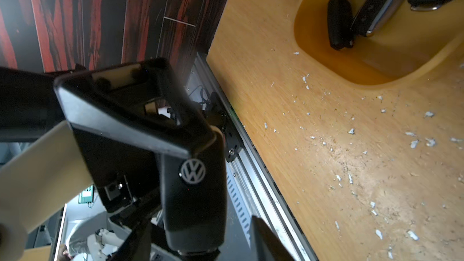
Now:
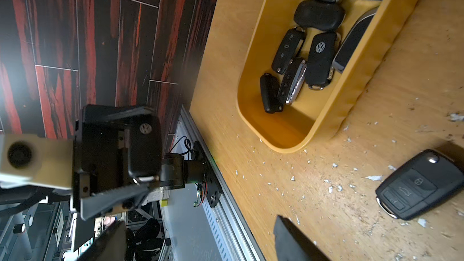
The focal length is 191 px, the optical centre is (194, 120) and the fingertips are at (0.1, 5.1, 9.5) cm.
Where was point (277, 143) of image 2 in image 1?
[355, 80]
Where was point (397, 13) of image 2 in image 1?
out of view
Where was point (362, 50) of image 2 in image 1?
out of view
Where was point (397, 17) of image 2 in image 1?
out of view
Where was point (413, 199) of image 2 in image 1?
out of view
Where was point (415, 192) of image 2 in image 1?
out of view
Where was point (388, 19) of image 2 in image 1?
out of view
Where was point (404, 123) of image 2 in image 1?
out of view
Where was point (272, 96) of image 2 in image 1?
[343, 25]
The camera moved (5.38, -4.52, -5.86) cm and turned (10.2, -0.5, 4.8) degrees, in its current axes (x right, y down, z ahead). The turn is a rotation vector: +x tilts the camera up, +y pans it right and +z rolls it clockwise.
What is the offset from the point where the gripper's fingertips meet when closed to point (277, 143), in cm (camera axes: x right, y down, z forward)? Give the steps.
Same point in image 1: (355, 80)
Lens distortion: small
With the camera's turn undone = (355, 80) rotated by (-10.2, 0.5, -4.8) degrees = (351, 101)
Shift in x = 351 − 277 = 74 px
Pixels from centre = 351 − 194 = 157 px
Depth = (focal length × move right − pixels from centre × move ahead) / shift = (191 × 5.38 − 157 × (-5.86)) / 74 = (1027.58 − (-920.02)) / 74 = 1947.6 / 74 = 26.3 cm
Right of the camera ≈ 11.3 cm
Down from the camera ≈ 2.9 cm
From the fingertips = (right, down, depth) − fingertips = (11.3, 2.9, 26.3) − (0.1, 5.1, 9.5) = (11.2, -2.2, 16.8) cm
Between the fingers? no
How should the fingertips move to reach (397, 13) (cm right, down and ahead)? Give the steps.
Same point in image 1: out of view, so can't triangulate
Depth ≈ 16.6 cm
Right of the camera ≈ 17.7 cm
Down from the camera ≈ -8.7 cm
From the fingertips = (right, down, depth) − fingertips = (17.7, -8.7, 16.6) − (0.1, 5.1, 9.5) = (17.6, -13.8, 7.1) cm
Between the fingers? no
